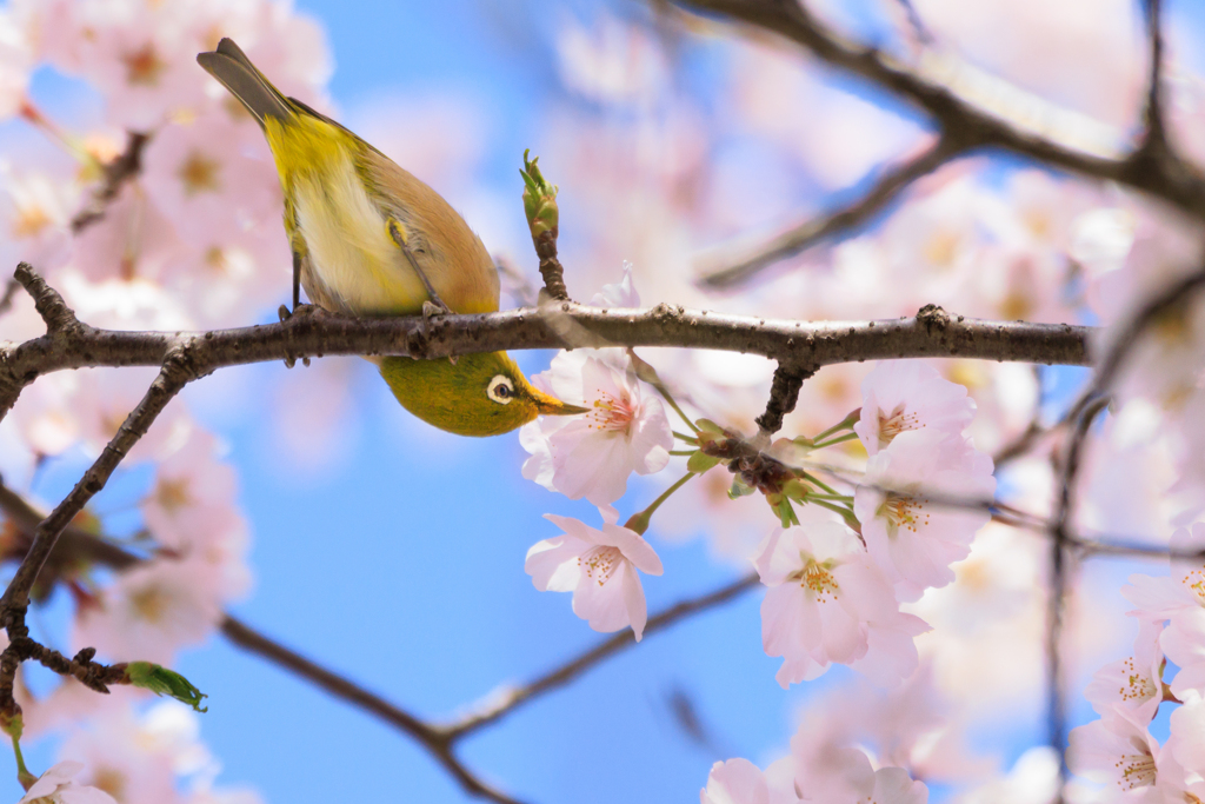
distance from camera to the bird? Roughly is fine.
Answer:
25 centimeters
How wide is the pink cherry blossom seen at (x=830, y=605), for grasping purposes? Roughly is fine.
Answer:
3 centimeters
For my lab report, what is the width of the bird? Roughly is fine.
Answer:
4 centimeters
